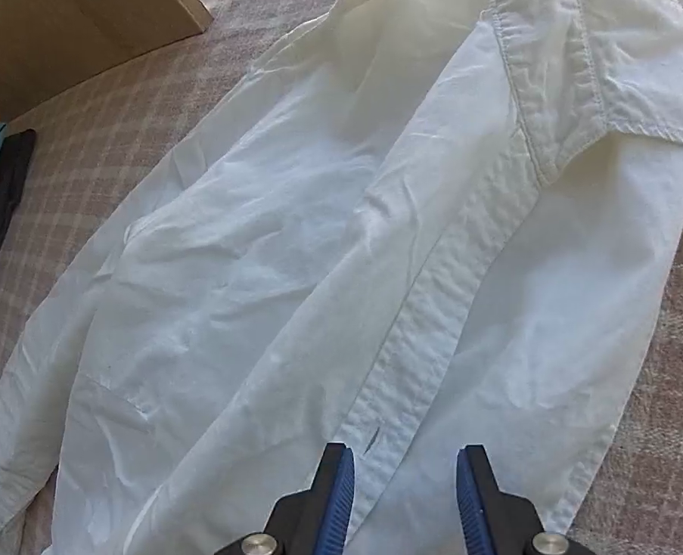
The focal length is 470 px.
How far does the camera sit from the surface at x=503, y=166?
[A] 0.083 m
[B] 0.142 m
B
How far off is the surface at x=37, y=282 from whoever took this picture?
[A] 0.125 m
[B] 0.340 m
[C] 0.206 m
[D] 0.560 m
B
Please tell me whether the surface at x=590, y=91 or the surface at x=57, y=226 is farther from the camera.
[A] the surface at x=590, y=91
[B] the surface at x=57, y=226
B
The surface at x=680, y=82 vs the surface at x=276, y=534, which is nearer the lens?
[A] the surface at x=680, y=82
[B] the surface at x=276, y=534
B
